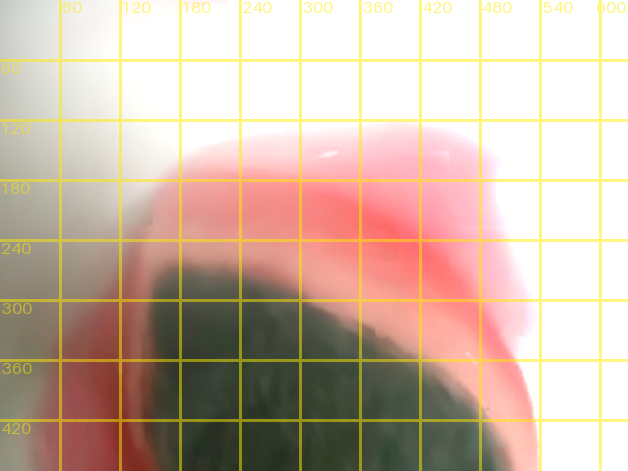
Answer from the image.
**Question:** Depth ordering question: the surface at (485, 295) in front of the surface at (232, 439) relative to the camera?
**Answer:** No

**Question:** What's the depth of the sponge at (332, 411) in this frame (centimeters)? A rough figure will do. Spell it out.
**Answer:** Eight centimetres

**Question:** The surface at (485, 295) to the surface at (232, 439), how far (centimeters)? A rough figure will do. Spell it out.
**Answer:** Four centimetres

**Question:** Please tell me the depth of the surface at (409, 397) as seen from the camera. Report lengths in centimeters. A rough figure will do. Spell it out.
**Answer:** Nine centimetres

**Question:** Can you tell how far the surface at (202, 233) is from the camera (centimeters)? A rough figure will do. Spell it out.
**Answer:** Nine centimetres

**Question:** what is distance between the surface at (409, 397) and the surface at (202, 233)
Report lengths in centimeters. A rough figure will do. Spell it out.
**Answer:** Three centimetres

